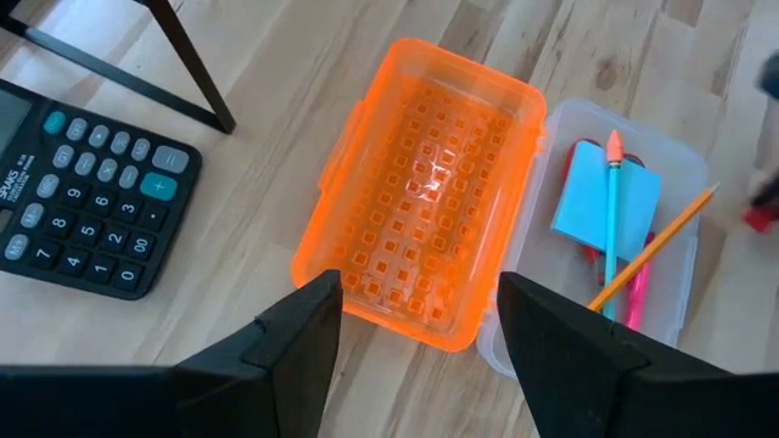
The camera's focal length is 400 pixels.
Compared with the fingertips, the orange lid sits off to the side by 0.7 inches right.
